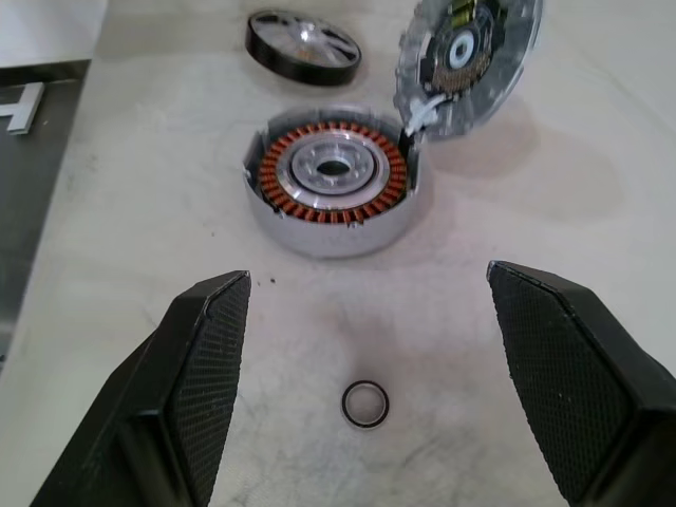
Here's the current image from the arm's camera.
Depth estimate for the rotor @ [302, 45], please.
approximately 28.7 cm

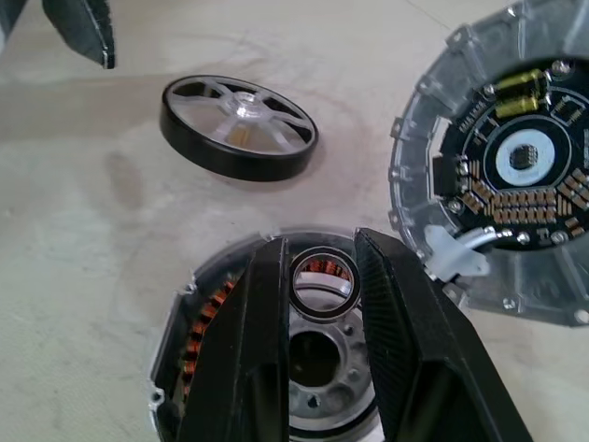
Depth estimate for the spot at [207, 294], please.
approximately 12.2 cm

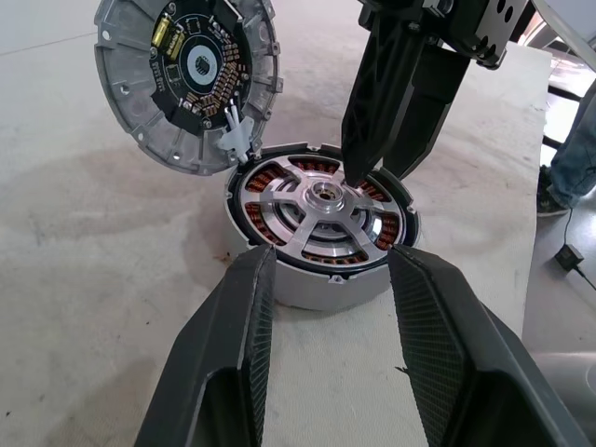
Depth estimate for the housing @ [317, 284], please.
approximately 15.2 cm

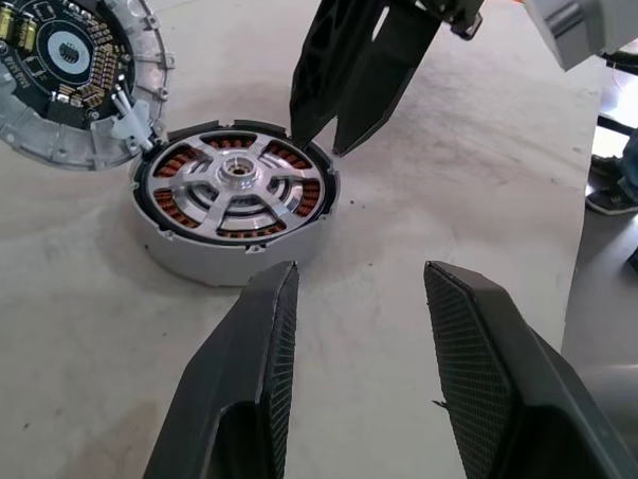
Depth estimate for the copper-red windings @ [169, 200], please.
approximately 17.7 cm

